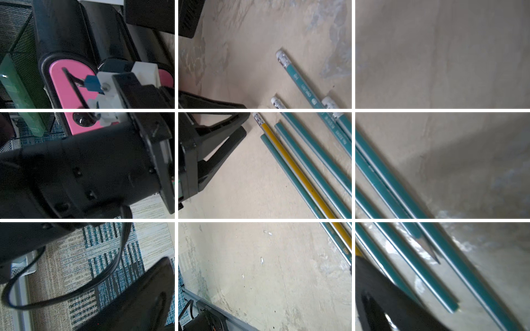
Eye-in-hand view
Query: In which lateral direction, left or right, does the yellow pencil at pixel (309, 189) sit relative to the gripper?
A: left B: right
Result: B: right
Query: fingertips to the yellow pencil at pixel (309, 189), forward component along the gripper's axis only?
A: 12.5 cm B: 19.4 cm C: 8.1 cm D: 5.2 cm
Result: C: 8.1 cm
